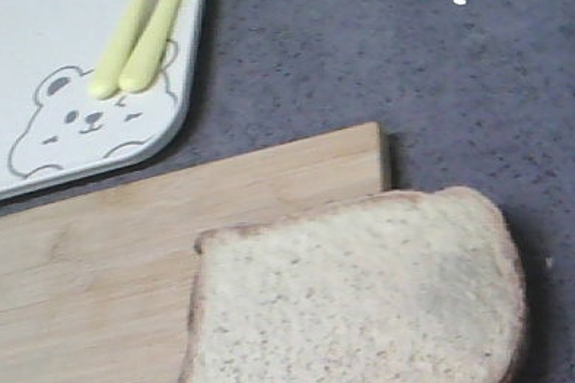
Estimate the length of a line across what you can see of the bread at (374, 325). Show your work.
Real span ≈ 13.5 cm
Edges: (186, 358), (524, 300)
Span in the image = √((524 − 186)² + (358 − 300)²) = 343 px
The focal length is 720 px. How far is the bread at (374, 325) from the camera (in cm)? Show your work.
Distance = focal length × real span / span in the image = 720 × 13.5 / 343 = 28.3 cm
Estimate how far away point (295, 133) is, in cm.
38.9
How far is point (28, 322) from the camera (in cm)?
34.8
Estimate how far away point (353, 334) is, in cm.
27.1
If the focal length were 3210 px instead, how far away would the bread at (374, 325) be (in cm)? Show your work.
Distance = focal length × real span / span in the image = 3210 × 13.5 / 343 = 126.3 cm
